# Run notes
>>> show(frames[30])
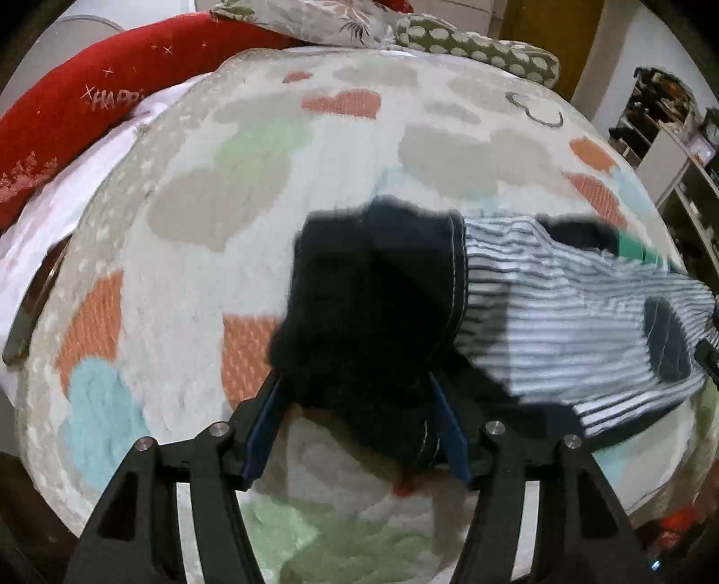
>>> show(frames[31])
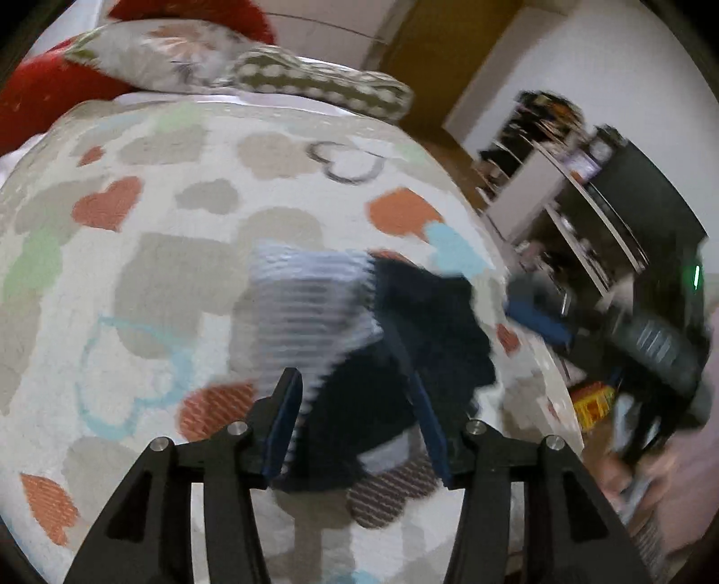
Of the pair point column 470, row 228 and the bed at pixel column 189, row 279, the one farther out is point column 470, row 228.
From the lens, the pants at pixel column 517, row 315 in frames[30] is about 11.9 cm away.
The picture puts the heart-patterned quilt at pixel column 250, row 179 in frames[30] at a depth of 18.7 cm.
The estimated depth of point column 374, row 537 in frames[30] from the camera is 9.2 cm.
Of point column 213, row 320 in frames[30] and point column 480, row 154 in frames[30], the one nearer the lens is point column 213, row 320 in frames[30].
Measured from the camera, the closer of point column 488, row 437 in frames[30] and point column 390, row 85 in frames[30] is point column 488, row 437 in frames[30].
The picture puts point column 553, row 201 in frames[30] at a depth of 19.1 cm.
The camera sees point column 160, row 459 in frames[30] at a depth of 5.7 cm.
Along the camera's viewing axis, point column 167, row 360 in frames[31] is 15.2 cm out.
